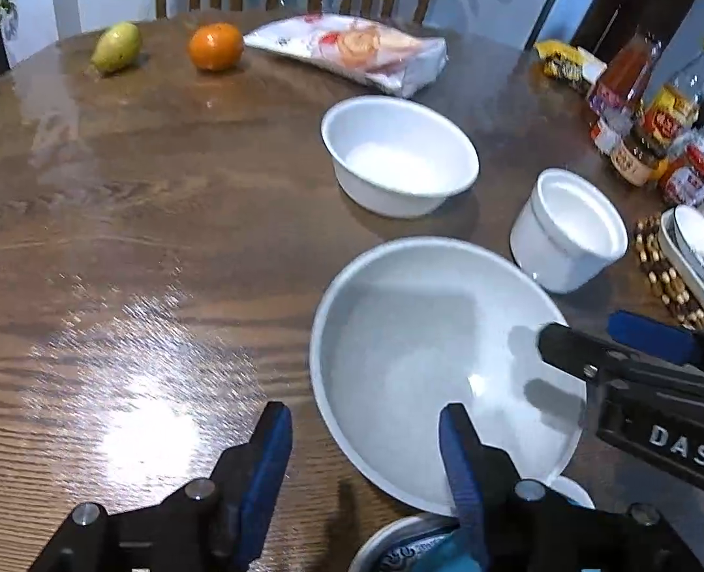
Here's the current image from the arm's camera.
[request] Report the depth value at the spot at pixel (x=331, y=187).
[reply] 29.6 centimetres
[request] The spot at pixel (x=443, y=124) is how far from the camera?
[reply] 29.4 centimetres
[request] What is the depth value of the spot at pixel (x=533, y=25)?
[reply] 125.1 centimetres
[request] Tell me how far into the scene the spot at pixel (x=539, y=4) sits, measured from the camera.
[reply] 116.3 centimetres
